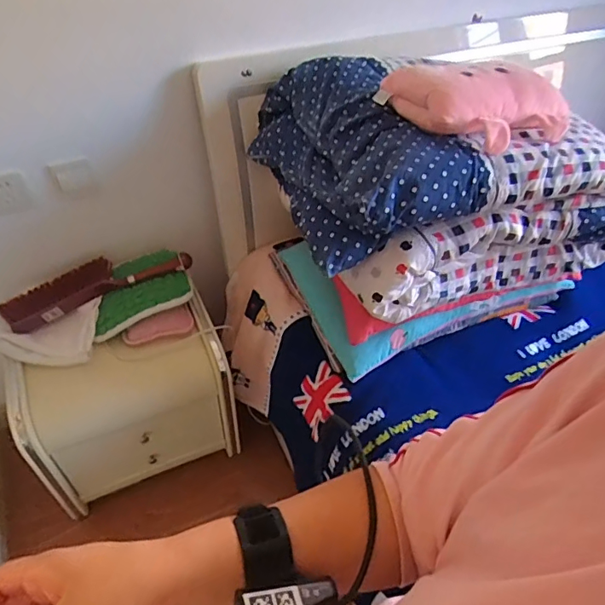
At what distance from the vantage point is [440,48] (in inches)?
53.13

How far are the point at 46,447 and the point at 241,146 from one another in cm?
82.8

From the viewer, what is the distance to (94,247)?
49.44 inches

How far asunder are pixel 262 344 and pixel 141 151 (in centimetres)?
54.3

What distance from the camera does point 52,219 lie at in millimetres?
1173

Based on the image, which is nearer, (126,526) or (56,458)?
(56,458)

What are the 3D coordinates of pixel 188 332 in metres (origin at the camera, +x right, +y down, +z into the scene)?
(-0.282, 0.075, 1.228)

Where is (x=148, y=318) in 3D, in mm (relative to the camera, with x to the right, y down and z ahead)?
(-365, 37, 1177)

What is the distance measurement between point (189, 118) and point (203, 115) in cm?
3.3

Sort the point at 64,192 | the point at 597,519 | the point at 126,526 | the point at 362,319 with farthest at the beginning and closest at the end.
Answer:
the point at 126,526 > the point at 64,192 > the point at 362,319 > the point at 597,519

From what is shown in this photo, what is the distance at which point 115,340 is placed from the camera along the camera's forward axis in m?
1.164

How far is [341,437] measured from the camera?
0.989 m

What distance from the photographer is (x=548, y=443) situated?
0.801 ft

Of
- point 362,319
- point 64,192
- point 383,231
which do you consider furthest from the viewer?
point 64,192

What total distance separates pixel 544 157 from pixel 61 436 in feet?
3.815

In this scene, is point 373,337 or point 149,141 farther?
point 149,141

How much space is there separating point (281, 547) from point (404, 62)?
38.44 inches

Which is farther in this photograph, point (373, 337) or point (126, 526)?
point (126, 526)

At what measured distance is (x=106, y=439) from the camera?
4.013ft

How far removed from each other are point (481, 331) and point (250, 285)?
58.4cm

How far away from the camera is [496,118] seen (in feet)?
2.612

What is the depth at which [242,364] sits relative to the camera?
128.2cm

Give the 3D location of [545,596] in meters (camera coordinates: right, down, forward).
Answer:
(0.103, 0.125, 0.210)
